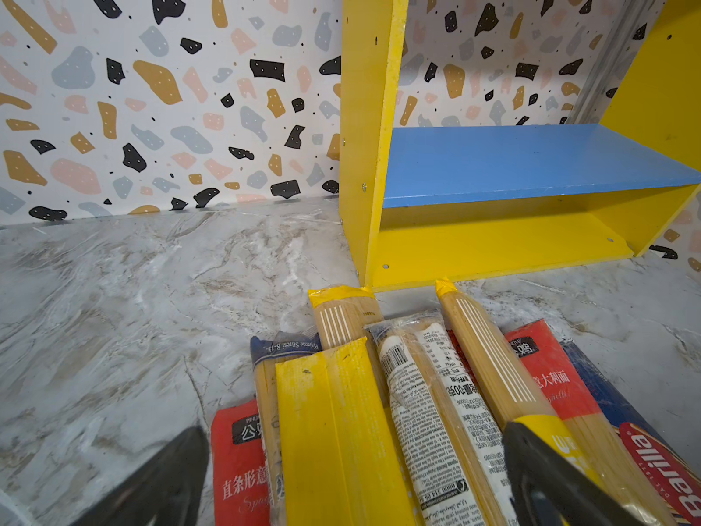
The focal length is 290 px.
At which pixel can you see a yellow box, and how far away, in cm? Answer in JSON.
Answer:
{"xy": [333, 419], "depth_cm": 22.4}

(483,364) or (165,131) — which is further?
(165,131)

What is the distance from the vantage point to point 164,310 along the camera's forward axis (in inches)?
15.23

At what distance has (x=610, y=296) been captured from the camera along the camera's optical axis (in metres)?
0.440

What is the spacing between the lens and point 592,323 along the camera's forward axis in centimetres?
40.2

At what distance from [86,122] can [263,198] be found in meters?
0.276

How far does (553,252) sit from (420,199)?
0.313m

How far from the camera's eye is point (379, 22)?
259mm

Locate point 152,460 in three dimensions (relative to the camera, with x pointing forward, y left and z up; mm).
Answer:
(77, 52, -49)

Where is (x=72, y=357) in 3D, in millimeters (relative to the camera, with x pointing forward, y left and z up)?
(335, 313, -99)

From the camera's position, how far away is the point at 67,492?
0.247 metres

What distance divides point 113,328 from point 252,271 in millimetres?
175

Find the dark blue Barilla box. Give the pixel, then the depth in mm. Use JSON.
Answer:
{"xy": [666, 459], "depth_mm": 246}

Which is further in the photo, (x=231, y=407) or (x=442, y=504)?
(x=231, y=407)

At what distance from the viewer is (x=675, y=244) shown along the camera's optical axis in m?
0.548

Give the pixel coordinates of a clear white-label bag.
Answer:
(433,410)

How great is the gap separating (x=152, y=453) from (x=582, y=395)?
424 millimetres

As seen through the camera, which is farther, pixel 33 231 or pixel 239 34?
pixel 33 231

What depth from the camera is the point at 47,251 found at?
0.454 m

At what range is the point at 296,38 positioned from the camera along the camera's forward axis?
18.66 inches
